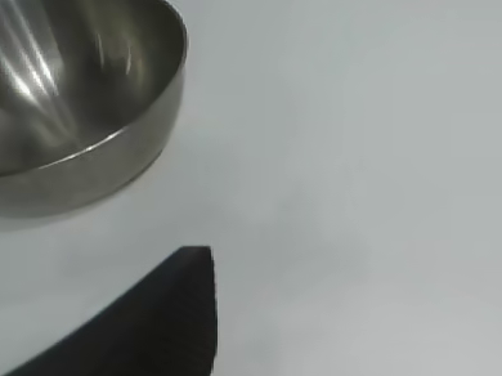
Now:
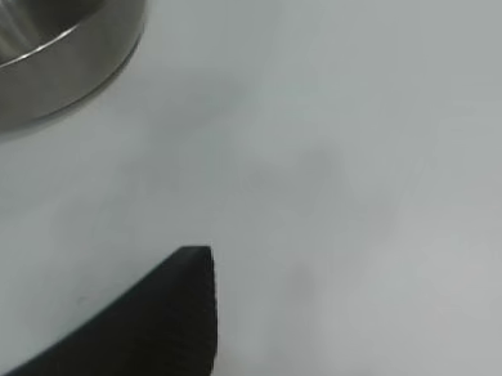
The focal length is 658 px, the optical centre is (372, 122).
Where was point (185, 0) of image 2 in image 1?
[213, 100]
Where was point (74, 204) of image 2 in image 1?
[104, 284]
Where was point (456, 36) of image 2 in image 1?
[454, 144]
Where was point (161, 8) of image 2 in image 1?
[191, 106]
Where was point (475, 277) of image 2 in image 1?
[464, 369]
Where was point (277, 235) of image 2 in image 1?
[286, 321]
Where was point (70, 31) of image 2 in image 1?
[118, 130]
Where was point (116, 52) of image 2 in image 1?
[152, 147]
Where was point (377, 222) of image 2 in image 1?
[377, 313]
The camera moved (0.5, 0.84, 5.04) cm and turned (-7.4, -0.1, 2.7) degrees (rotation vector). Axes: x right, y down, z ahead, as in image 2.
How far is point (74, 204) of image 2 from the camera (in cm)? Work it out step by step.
Same point in image 1: (104, 284)
Lens distortion: small
Without the rotation = (104, 284) rotated by (7.4, 0.1, -2.7) degrees = (118, 208)
Shift in x = 118 - 74 = 44 px
Pixels from centre = 118 - 372 = -254 px
Depth = (focal length × move right - pixels from centre × move ahead) / shift = (658 × 0.5 - (-254) × 5.04) / 44 = (329 - (-1280.16)) / 44 = 1609.16 / 44 = 36.6 cm
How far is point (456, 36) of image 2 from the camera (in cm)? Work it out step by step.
Same point in image 1: (454, 144)
Lens distortion: small
Without the rotation = (454, 144) rotated by (7.4, 0.1, -2.7) degrees = (454, 55)
Shift in y = 55 - 36 = 19 px
Pixels from centre = 55 - 122 = -67 px
Depth = (focal length × move down - pixels from centre × move ahead) / shift = (658 × 0.84 - (-67) × 5.04) / 19 = (552.72 - (-337.68)) / 19 = 890.4 / 19 = 46.9 cm
